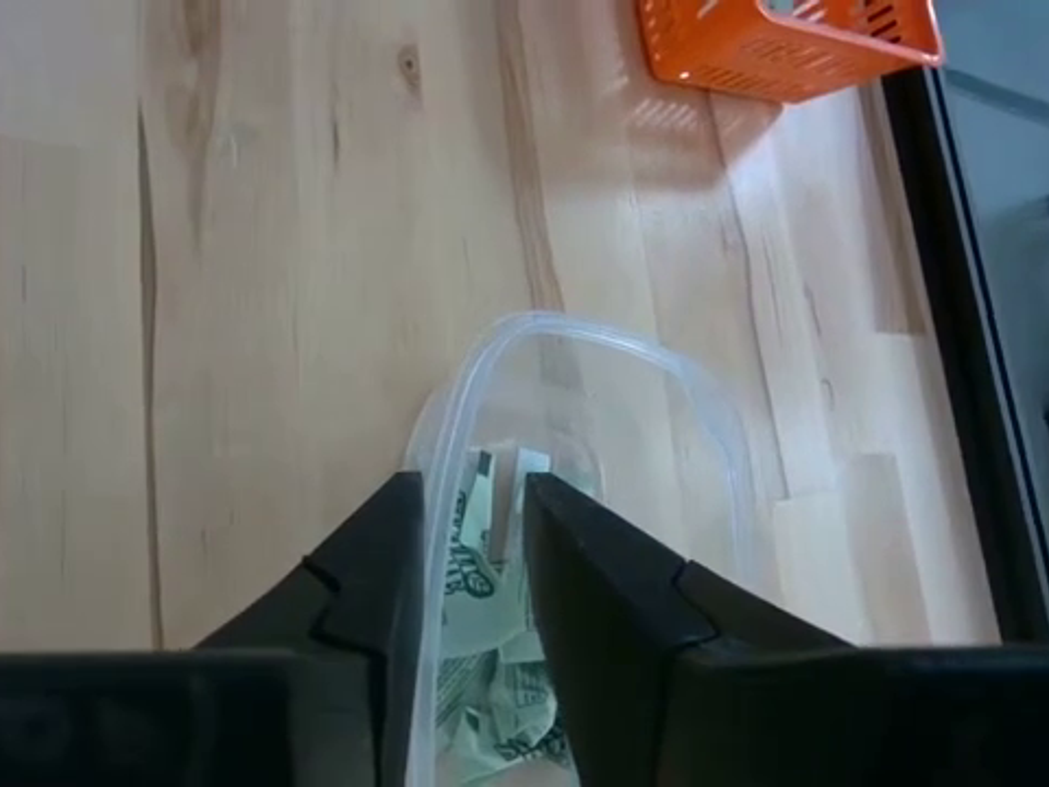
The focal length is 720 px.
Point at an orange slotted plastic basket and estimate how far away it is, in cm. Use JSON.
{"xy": [724, 44], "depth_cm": 25.4}
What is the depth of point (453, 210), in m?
0.23
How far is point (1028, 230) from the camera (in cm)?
218.2
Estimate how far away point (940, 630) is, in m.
0.30
